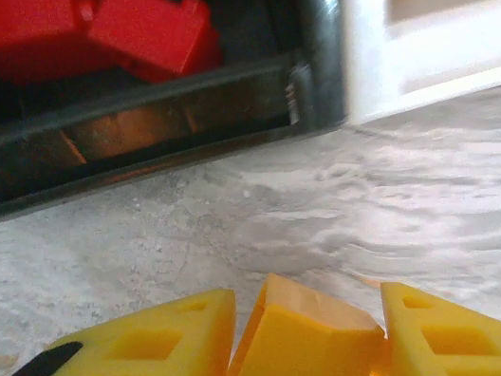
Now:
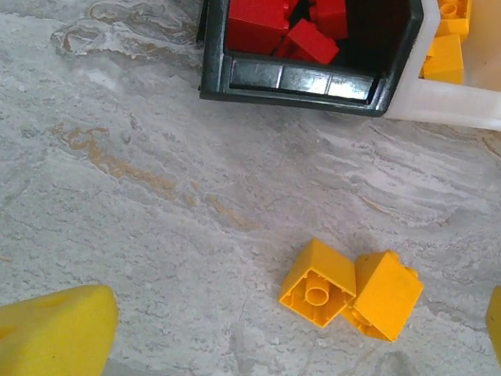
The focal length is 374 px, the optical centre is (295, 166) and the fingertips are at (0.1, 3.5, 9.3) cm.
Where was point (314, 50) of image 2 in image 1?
[151, 50]
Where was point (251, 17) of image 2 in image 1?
out of view
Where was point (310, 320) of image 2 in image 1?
out of view
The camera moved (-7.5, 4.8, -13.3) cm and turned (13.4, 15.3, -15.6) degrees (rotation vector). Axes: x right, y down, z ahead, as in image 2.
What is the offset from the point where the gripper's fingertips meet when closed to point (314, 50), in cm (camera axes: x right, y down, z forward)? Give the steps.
Match in image 1: (151, 50)
Lens distortion: small
With the camera's turn undone = (151, 50) rotated by (-13.4, -15.3, 15.6) degrees = (64, 80)
Disparity in x = 64 − 314 = -250 px
Pixels from centre = 64 − 295 = -231 px
Depth = (focal length × move right − pixels from centre × move ahead) ÷ disparity = (374 × (-7.5) − (-231) × (-13.3)) ÷ (-250) = (-2805 − 3072.3) ÷ (-250) = -5877.3 ÷ (-250) = 23.5 cm
Right of the camera = (x − centre x) × depth ÷ focal length = (314 − 295) × 23.5 ÷ 374 = 1.2 cm
Down from the camera = (y − centre y) × depth ÷ focal length = (50 − 166) × 23.5 ÷ 374 = -7.3 cm
From the fingertips = (right, down, depth) − fingertips = (1.2, -7.3, 23.5) − (0.1, 3.5, 9.3) = (1.1, -10.8, 14.2) cm
Would closing now pinch that exact spot? no
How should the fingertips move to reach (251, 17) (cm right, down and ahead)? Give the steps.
Match in image 1: out of view, so can't triangulate
Depth by eye ≈ 22.5 cm
Right of the camera = (x − centre x) × depth ÷ focal length = (251 − 295) × 22.5 ÷ 374 = -2.6 cm
Down from the camera = (y − centre y) × depth ÷ focal length = (17 − 166) × 22.5 ÷ 374 = -9.0 cm
From the fingertips = (right, down, depth) − fingertips = (-2.6, -9.0, 22.5) − (0.1, 3.5, 9.3) = (-2.7, -12.5, 13.2) cm
Would closing now pinch that exact spot? no
